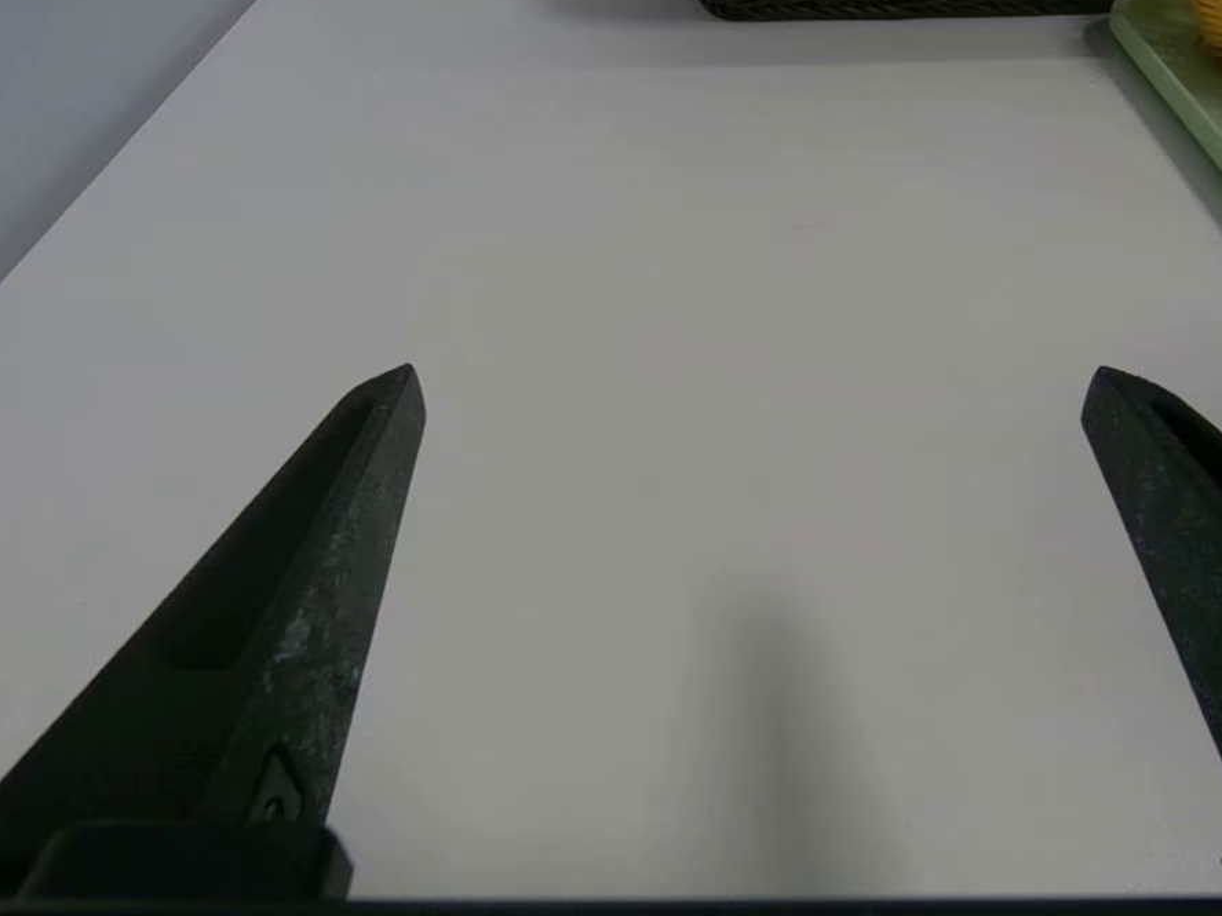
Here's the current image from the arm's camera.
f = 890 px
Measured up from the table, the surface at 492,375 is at 0.000 metres.
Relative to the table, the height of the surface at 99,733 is 0.115 metres.
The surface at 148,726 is 0.115 metres above the table.
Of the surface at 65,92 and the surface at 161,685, the surface at 161,685 is higher.
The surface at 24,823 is 0.117 metres above the table.
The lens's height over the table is 0.179 metres.
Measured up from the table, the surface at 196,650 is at 0.112 metres.
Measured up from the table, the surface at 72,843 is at 0.118 metres.
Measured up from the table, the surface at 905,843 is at 0.000 metres.
